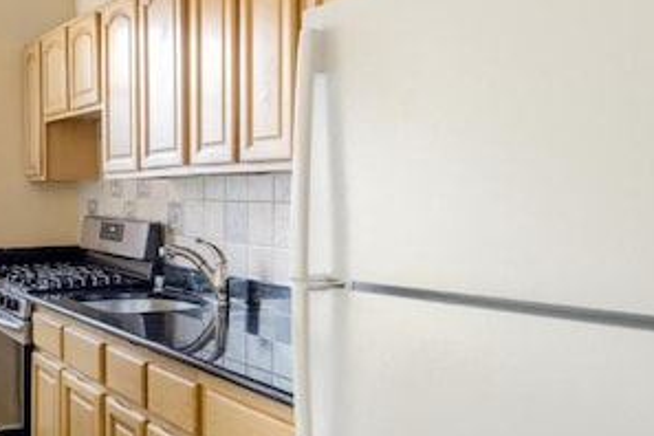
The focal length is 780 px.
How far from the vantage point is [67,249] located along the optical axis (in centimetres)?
414

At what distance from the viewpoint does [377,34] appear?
119 cm

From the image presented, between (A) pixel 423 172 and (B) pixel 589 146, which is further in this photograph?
(A) pixel 423 172

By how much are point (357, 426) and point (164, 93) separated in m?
1.79

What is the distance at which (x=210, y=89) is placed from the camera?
2.44 m

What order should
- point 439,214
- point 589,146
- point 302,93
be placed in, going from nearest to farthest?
point 589,146 → point 439,214 → point 302,93

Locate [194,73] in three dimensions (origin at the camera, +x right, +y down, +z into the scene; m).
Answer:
(-0.43, -0.46, 2.54)

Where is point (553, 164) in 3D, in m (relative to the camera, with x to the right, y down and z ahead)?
(0.26, -0.06, 0.93)

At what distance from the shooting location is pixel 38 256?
405 cm

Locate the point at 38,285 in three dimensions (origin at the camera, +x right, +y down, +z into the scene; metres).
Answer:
(-1.20, 0.28, 3.13)

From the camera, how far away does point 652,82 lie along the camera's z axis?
0.84m

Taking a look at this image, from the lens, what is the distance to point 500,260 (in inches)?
39.2

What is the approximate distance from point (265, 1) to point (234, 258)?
1.06 meters

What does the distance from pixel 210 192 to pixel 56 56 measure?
1.15 meters

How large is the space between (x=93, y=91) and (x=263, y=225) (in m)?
1.03

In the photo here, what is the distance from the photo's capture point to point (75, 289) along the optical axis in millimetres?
3124

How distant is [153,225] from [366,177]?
2.32 metres

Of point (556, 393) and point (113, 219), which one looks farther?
point (113, 219)

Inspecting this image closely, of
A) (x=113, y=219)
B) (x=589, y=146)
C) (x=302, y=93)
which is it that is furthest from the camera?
(x=113, y=219)

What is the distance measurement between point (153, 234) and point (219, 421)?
1725mm

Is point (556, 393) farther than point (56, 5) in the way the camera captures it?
No

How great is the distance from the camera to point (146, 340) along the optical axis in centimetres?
204

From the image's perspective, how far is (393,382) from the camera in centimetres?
114
